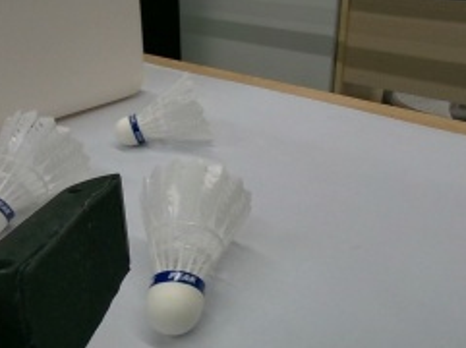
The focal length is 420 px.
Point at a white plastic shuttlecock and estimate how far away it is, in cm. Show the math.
Position in the image: (194, 198)
Opposite edges: (196, 161), (196, 323)
Size in pixels = 323 - 161 = 162 px
True size: about 7.9 cm
Depth = focal length * true size / size in pixels = 420 * 7.9 / 162 = 20.5 cm
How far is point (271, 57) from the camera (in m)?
1.656
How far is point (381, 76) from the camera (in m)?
1.497
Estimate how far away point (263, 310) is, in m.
0.205
